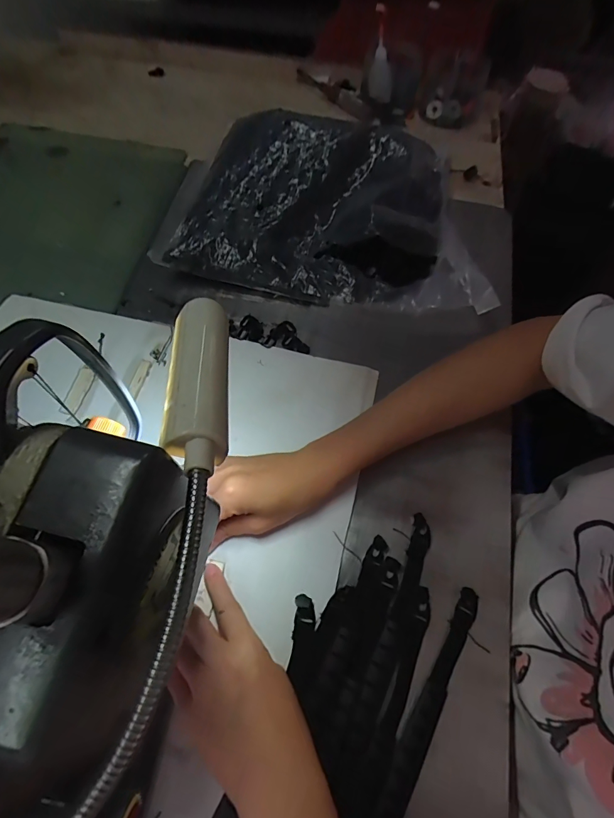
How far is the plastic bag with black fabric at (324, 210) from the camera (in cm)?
45.6
